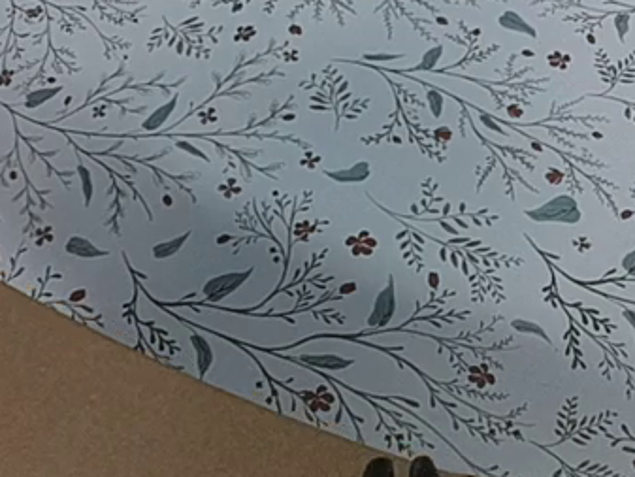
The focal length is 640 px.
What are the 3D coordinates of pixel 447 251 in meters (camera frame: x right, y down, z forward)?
(0.076, 0.008, 0.372)

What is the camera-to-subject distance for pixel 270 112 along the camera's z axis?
433 millimetres

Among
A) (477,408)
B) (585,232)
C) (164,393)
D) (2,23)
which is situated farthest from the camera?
(2,23)

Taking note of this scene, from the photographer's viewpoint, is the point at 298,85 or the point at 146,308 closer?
the point at 146,308

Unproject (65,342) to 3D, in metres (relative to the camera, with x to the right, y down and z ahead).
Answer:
(-0.072, 0.031, 0.175)

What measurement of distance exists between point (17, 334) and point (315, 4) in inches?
14.77

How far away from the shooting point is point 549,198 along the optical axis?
380 millimetres

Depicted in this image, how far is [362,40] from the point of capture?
45.3 centimetres

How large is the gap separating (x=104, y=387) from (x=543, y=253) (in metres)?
0.276

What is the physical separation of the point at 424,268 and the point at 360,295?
40mm

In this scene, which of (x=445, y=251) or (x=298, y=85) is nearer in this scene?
(x=445, y=251)

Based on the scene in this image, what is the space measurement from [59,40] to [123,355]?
1.340 feet

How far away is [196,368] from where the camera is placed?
359 millimetres

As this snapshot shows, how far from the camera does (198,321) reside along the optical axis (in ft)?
1.219

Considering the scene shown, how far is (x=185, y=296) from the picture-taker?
1.243ft

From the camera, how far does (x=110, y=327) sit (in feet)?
1.232

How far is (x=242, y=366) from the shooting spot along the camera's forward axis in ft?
1.169

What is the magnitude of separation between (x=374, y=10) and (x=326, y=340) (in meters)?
0.257

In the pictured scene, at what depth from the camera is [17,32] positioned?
0.505 meters

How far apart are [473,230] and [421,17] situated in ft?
0.596

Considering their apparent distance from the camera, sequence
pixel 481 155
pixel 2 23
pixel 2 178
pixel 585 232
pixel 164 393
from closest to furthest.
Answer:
pixel 164 393 → pixel 585 232 → pixel 481 155 → pixel 2 178 → pixel 2 23

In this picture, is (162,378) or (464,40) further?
(464,40)

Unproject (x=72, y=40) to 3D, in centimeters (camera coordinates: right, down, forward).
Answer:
(-20.7, -15.7, 49.0)
